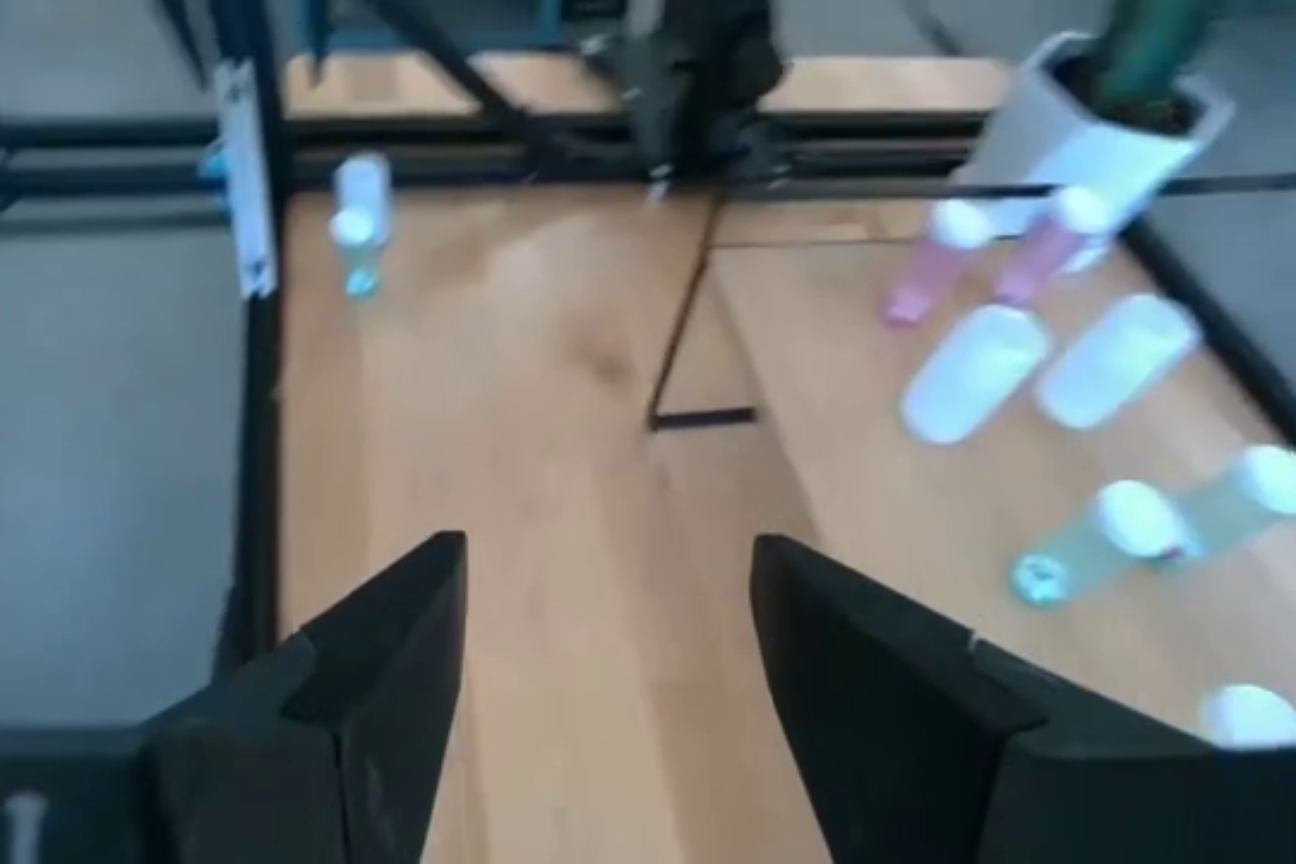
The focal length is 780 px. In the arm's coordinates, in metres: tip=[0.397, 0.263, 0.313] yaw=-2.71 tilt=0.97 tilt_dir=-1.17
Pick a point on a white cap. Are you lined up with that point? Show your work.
White cap: pixel (1136, 517)
Spot straight below the gripper: (530, 856)
Error right in the image ~ 0.202 m
Error up in the image ~ 0.083 m
Image right, in the arm's axes = (cos(yaw), sin(yaw)) = (cos(-2.71), sin(-2.71)) = (-0.908, -0.418)
Image up, in the arm's axes = (-sin(yaw), cos(yaw)) = (0.418, -0.908)
Move = error right * image right + error up * image up = 0.202 * (-0.908, -0.418) + 0.083 * (0.418, -0.908) = (-0.149, -0.160) m
Target = tip + move = (0.397, 0.263) + (-0.149, -0.160) = (0.248, 0.103) m
Length of the move = sqrt((-0.149)**2 + (-0.160)**2) = 0.219 m
Lined up (within 0.02 m)? 0.219 >= 0.02, so no
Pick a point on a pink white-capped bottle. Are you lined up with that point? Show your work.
Pink white-capped bottle: pixel (961, 231)
Spot straight below the gripper: (530, 856)
Error right in the image ~ 0.181 m
Error up in the image ~ 0.224 m
Image right, in the arm's axes = (cos(yaw), sin(yaw)) = (cos(-2.71), sin(-2.71)) = (-0.908, -0.418)
Image up, in the arm's axes = (-sin(yaw), cos(yaw)) = (0.418, -0.908)
Move = error right * image right + error up * image up = 0.181 * (-0.908, -0.418) + 0.224 * (0.418, -0.908) = (-0.071, -0.279) m
Target = tip + move = (0.397, 0.263) + (-0.071, -0.279) = (0.326, -0.016) m
Length of the move = sqrt((-0.071)**2 + (-0.279)**2) = 0.288 m
Lined up (within 0.02 m)? 0.288 >= 0.02, so no
